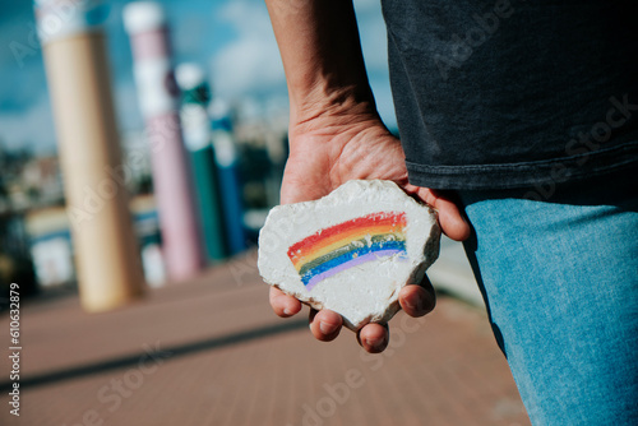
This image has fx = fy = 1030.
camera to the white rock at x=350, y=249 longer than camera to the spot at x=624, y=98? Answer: yes
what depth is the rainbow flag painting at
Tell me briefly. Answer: 30.1 inches, roughly.
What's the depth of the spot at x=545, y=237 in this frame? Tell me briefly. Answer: 24.8 inches.
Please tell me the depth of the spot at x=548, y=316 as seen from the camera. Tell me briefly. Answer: Looks like 24.9 inches.
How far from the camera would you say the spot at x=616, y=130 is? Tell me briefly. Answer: Somewhere near 24.0 inches.
